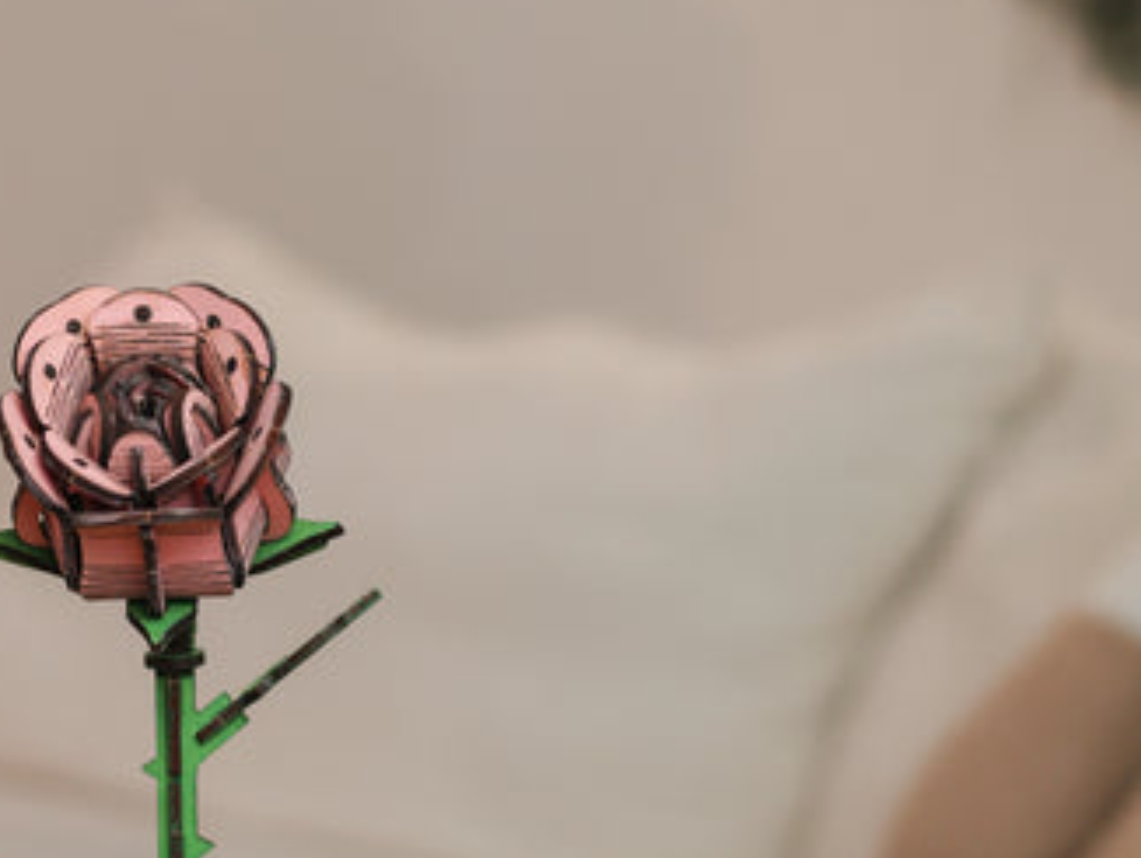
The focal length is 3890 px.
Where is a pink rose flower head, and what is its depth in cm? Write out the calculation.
Position in the image: (148, 439)
Endpoints: (124, 292), (173, 597)
Apparent span = √((173 - 124)² + (597 - 292)²) = 309 px
Physical span ≈ 7.5 cm
Distance = focal length · physical span / apparent span = 3890 · 7.5 / 309 = 94.4 cm
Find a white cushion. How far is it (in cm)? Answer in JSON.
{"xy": [530, 590], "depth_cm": 204.0}
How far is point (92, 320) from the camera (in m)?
0.96
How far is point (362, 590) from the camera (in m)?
2.07
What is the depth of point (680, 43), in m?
2.87
